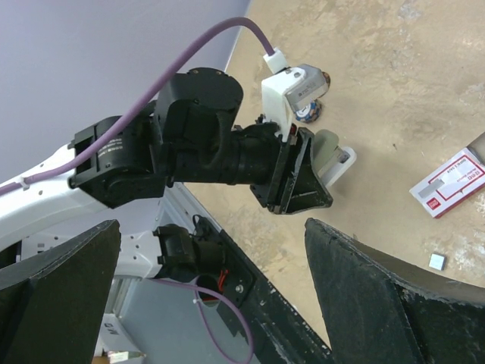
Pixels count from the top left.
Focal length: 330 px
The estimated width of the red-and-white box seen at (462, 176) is 0.039 meters.
